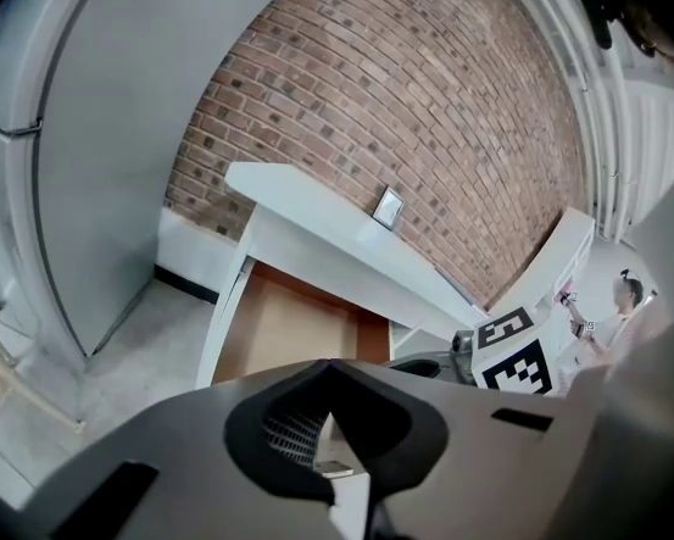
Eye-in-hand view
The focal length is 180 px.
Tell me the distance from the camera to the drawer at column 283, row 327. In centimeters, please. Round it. 33
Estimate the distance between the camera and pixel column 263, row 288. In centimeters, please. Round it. 34
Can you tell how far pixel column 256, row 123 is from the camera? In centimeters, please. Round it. 50
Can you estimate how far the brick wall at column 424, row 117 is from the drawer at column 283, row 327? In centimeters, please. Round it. 87
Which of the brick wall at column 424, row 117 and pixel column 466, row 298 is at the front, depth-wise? pixel column 466, row 298
